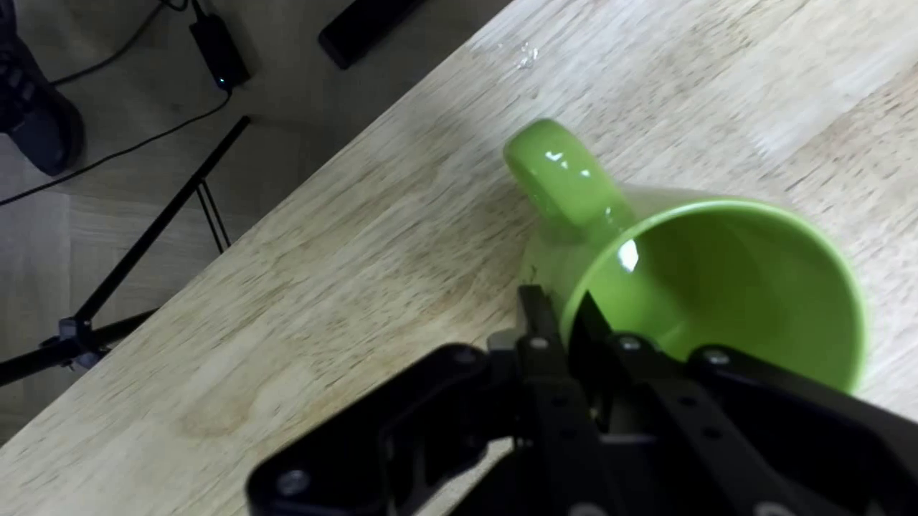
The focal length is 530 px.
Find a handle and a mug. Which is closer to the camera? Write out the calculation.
Handle: at (565, 183), depth ≈ 17.5 cm
Mug: at (706, 269), depth ≈ 22.9 cm
Compare the depths: 17.5 < 22.9
Closer to the camera: handle
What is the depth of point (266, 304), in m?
0.272
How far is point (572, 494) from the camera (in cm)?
7.3
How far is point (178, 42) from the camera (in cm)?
95.1
